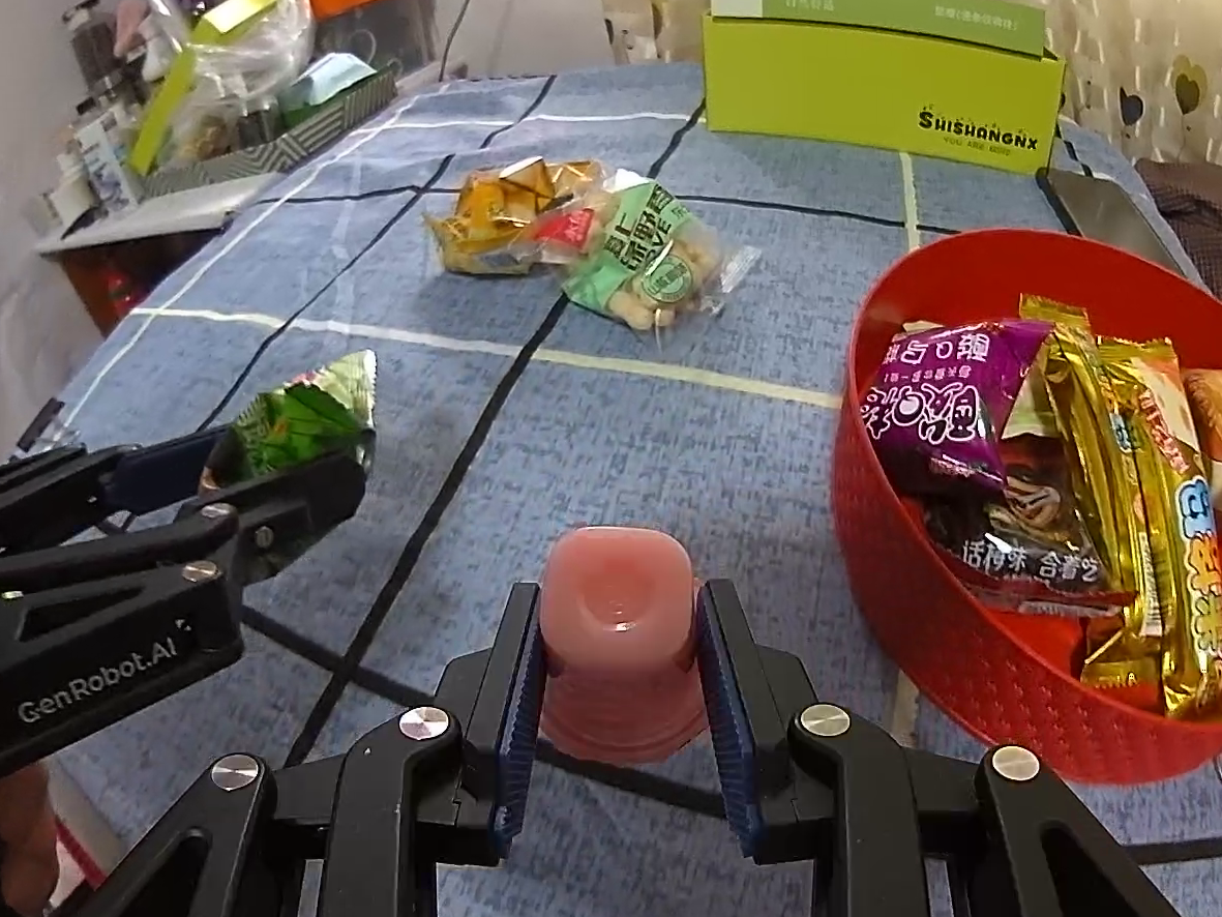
To blur out the part of the red basket at (995, 671) for privacy, which half of the image can stay sharp, right or left? left
From a fixed spot the same distance from both, which of the green box at (777, 78) or the pink jelly cup at (617, 591) would need more zoom to fill the frame? the pink jelly cup
Which side of the red basket at (995, 671) would you tap to send it away from the middle of the picture, right or left? left
